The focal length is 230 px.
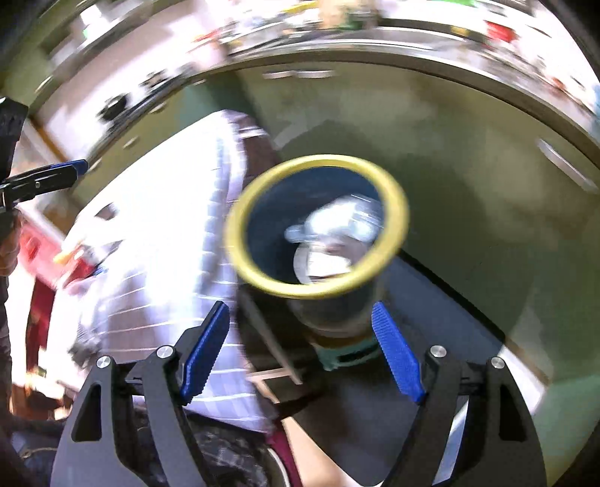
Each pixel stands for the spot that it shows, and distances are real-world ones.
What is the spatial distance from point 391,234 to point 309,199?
0.19m

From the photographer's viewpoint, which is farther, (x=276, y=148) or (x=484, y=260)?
(x=276, y=148)

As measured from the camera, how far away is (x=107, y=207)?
390 mm

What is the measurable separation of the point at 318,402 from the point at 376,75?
3.231 ft

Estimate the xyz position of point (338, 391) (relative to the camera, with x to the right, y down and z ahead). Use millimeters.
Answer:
(146, 515, 700)

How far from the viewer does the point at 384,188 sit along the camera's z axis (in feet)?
0.94

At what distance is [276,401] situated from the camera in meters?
0.73

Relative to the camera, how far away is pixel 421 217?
1.998 feet

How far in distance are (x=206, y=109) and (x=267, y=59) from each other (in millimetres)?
1211

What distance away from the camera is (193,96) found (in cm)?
135.0

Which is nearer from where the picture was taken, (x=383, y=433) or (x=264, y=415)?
(x=264, y=415)

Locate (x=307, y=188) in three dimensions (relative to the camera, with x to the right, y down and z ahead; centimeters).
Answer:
(1.6, -10.0, 38.3)

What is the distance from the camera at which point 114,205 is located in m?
0.42

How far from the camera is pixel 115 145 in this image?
117.7cm

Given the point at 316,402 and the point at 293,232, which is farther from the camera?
the point at 316,402

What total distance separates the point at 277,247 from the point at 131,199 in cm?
36.4

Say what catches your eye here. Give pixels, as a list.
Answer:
- teal stool [345, 356]

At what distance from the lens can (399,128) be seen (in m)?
0.44
